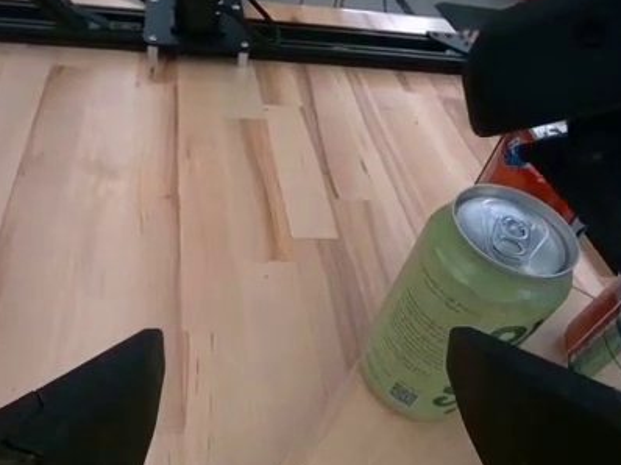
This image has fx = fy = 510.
Question: If the image were displayed upside down on a monitor, which of the green can at (484,278) or the red can at (509,170) would a viewer see further up the screen?
A: the red can
B: the green can
Answer: B

Question: For a person standing where the camera is and facing the same way, which hand, right or left, is farther from the green can at (484,278)?
A: right
B: left
Answer: B

